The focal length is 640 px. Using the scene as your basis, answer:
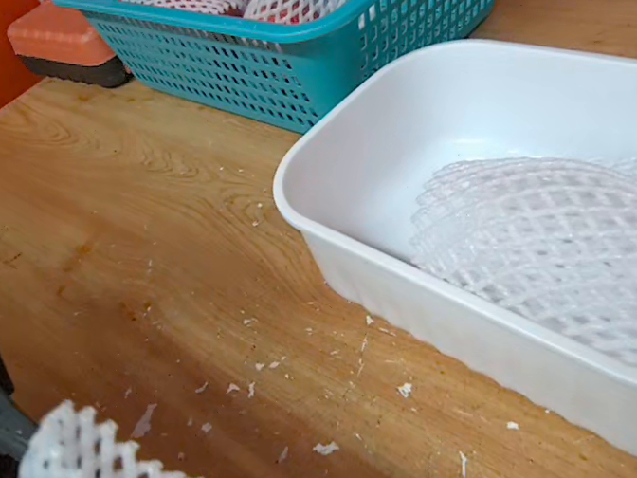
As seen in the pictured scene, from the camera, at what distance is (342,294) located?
344mm

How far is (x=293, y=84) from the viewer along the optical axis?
43.3cm

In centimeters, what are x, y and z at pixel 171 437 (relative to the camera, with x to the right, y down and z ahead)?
(-7.5, 9.3, 32.3)

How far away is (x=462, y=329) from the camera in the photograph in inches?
10.31

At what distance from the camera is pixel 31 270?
1.531ft

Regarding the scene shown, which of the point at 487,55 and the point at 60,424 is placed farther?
the point at 487,55

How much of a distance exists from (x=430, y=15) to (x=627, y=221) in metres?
0.269

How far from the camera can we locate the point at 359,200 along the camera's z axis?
1.298 ft

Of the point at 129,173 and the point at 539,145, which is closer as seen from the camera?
the point at 539,145

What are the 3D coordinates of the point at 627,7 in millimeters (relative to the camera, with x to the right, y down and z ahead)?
(237, -166, 489)

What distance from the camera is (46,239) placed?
0.492m

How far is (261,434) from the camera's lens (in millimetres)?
308

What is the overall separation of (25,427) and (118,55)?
0.465 m

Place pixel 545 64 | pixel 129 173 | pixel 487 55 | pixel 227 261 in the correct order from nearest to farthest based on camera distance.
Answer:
1. pixel 545 64
2. pixel 487 55
3. pixel 227 261
4. pixel 129 173

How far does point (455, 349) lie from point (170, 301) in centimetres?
19.2

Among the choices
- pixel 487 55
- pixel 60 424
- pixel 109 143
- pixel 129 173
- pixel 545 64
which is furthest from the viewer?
pixel 109 143

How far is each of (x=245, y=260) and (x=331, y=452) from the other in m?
0.149

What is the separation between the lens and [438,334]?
287mm

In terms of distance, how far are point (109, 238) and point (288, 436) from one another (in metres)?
0.233

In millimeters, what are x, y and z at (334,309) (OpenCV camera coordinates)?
(8, 36, 354)

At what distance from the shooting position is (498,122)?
1.296 ft

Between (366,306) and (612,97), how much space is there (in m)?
0.163
